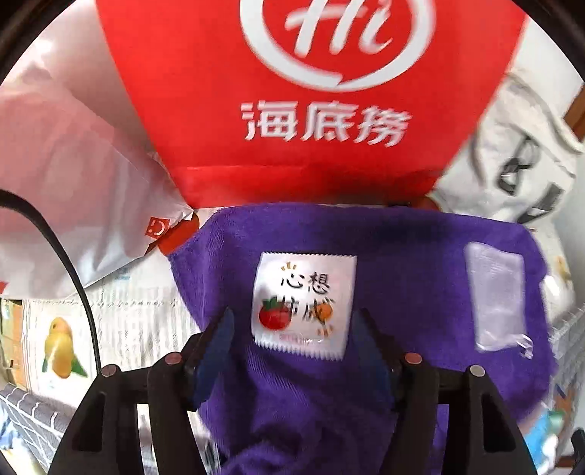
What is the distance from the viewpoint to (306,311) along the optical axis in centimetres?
15.0

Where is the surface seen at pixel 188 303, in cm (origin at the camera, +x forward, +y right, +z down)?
(15.7, -7.8, 4.8)

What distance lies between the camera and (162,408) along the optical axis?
4.7 centimetres

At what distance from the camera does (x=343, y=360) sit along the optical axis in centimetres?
14.0

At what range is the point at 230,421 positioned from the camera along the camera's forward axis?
0.099m

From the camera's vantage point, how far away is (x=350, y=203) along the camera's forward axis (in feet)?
0.628

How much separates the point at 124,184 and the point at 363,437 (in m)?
0.249

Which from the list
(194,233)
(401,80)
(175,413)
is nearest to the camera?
(175,413)

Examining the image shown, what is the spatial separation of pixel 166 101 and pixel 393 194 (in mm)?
178

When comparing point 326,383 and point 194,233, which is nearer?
point 326,383

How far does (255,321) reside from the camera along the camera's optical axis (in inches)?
5.74

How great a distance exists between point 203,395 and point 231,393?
56mm

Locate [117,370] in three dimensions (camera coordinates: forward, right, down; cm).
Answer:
(5.9, -6.7, 4.9)

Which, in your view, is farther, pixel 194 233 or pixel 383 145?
pixel 194 233

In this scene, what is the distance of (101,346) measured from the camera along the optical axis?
0.134 m

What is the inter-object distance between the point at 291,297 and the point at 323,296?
0.022 metres

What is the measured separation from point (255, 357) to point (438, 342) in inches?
5.62

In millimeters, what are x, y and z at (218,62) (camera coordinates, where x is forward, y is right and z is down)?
(83, -34, -82)

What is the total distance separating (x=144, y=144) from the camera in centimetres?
14.7

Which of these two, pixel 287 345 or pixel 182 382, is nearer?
pixel 182 382

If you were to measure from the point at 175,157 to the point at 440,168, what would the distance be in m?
0.196

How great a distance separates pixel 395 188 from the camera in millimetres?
175

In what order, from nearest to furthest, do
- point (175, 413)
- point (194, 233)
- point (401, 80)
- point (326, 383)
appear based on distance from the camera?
point (175, 413) → point (401, 80) → point (326, 383) → point (194, 233)
